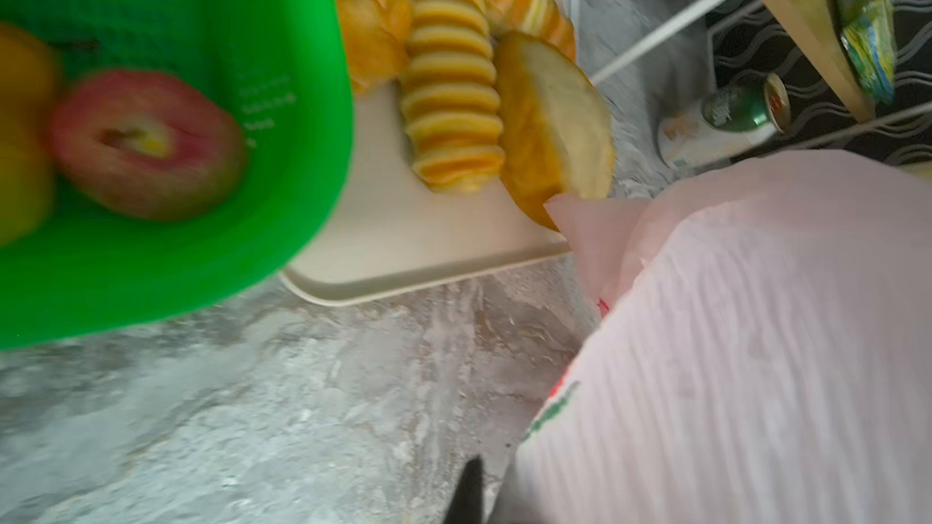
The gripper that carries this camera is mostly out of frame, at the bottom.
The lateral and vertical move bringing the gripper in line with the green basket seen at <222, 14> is 12.7 centimeters left and 10.6 centimeters up.
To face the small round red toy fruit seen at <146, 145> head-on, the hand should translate 12.7 centimeters left and 6.2 centimeters up.
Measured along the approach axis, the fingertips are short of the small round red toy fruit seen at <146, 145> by 8.3 centimeters.
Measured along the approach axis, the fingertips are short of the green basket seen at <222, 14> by 14.8 centimeters.
